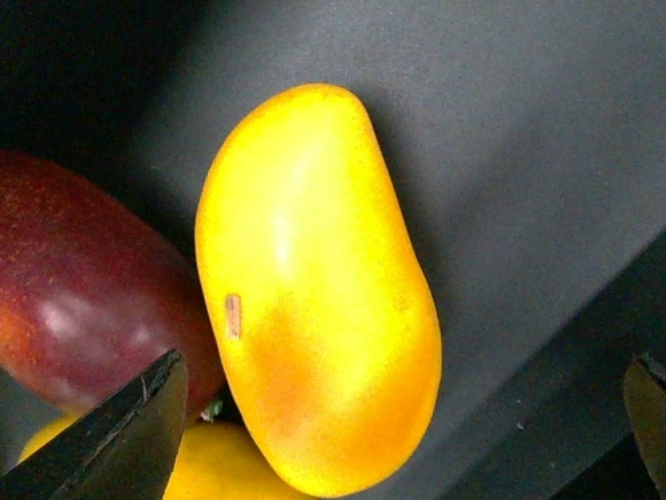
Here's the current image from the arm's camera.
Need the camera-distance difference: the spot at pixel (107, 335) minus the spot at pixel (162, 366). Answer: Approximately 5.5 centimeters.
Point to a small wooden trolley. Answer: I don't see a small wooden trolley.
Depth reading at the red fruit seen at (55, 279)? Answer: Looks like 14.7 centimeters.
